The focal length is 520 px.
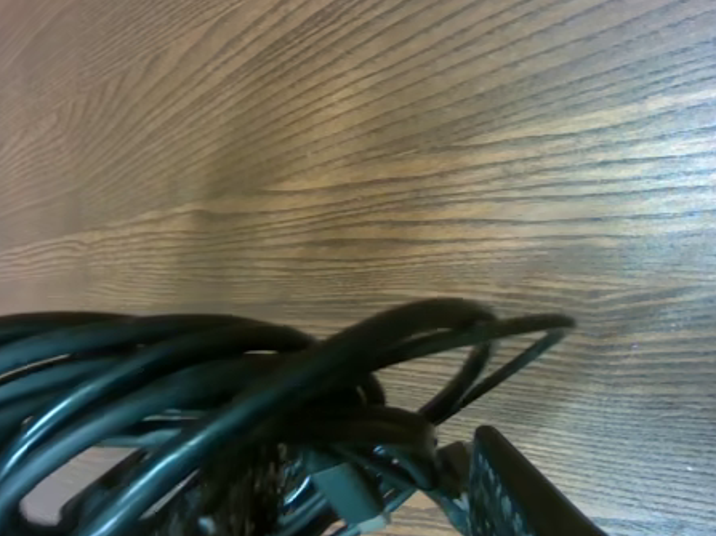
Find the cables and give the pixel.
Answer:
(162, 392)

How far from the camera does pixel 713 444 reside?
186 millimetres

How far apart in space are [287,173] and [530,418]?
19.5 centimetres

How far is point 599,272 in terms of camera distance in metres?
0.21

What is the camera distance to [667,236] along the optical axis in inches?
7.53

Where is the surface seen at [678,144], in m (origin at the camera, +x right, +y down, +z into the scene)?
(0.120, -0.046, 0.187)

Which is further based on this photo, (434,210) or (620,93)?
(434,210)

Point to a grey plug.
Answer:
[353, 495]

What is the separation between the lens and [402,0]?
0.26 metres

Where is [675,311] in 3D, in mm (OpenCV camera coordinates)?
(121, 16, 191)

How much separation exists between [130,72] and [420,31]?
280mm

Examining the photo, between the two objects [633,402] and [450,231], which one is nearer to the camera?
[633,402]

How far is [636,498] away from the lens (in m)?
0.20

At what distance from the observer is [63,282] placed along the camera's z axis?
532 mm

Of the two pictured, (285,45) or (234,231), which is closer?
(285,45)

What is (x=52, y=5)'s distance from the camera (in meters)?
0.51

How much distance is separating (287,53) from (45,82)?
35.5 centimetres

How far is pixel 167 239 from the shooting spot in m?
0.41

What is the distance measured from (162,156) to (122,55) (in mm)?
105
